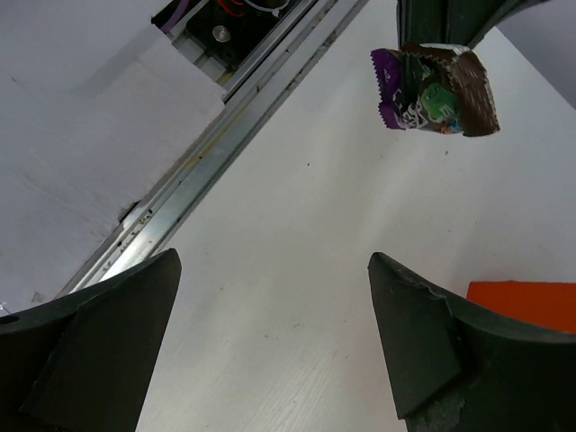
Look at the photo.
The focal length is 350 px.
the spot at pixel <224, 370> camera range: 336 mm.
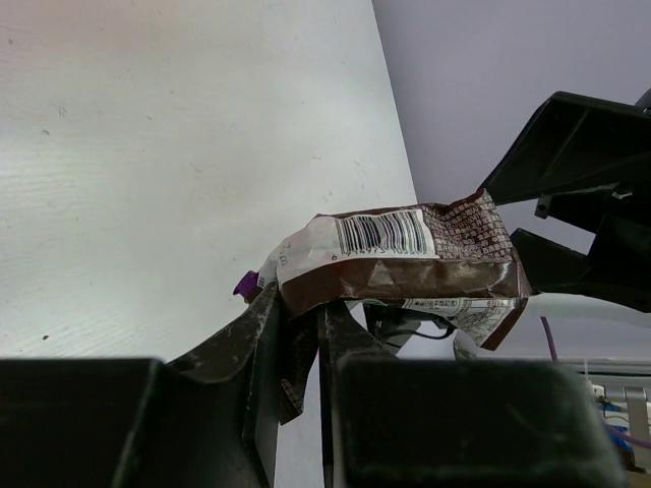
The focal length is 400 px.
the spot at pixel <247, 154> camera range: 408 mm.
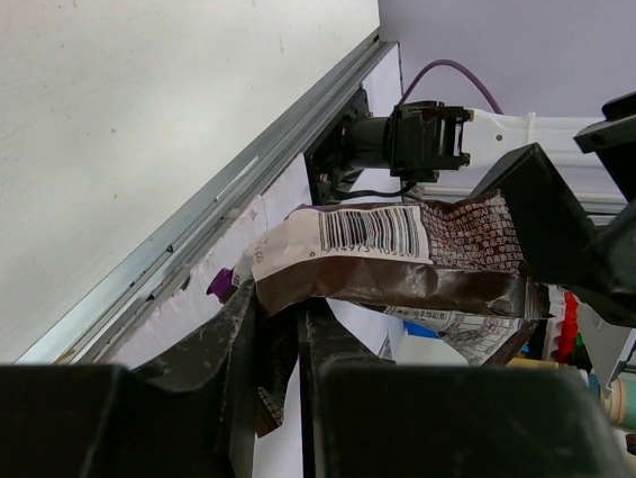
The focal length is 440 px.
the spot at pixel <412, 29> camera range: 714 mm.
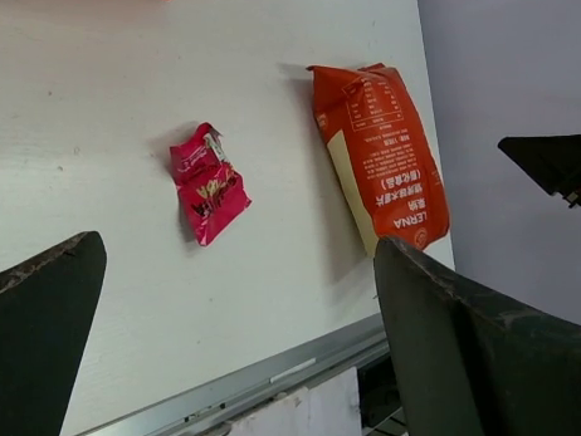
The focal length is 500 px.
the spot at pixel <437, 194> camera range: 602 mm.
